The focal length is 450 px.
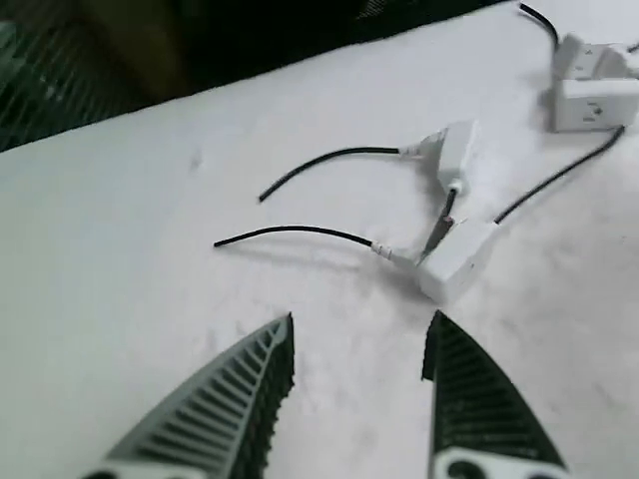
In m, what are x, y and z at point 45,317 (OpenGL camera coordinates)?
(-0.179, -0.057, -0.309)

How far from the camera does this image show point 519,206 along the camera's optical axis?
0.263 metres

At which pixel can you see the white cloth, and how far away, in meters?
(121,250), 0.326 meters

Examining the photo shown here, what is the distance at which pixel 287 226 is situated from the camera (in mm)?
300

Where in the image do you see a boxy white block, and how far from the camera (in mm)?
(461, 261), 235 mm

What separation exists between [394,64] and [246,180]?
0.484 feet

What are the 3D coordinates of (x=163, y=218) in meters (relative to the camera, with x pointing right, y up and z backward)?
(-0.108, 0.012, -0.333)

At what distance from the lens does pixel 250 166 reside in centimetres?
33.9

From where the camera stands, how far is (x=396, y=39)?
0.369 metres

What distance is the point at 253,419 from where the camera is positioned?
9.3cm

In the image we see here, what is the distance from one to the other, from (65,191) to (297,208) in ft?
0.675

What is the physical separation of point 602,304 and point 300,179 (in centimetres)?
19.3

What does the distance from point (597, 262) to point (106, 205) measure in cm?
33.2

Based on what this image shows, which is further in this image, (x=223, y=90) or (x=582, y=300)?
(x=223, y=90)

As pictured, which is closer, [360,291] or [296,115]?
[360,291]

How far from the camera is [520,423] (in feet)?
0.281

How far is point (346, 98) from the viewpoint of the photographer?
0.350 m

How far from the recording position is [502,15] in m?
0.355

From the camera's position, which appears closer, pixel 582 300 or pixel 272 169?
pixel 582 300
